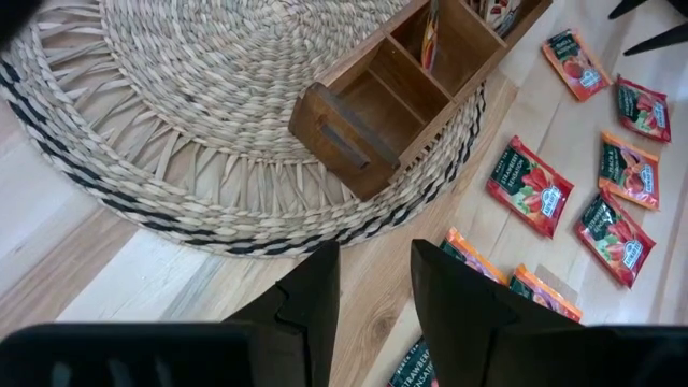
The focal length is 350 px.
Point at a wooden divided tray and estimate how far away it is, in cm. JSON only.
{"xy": [376, 106], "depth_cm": 26.7}
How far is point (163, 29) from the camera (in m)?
0.245
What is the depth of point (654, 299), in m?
0.320
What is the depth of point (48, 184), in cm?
20.5
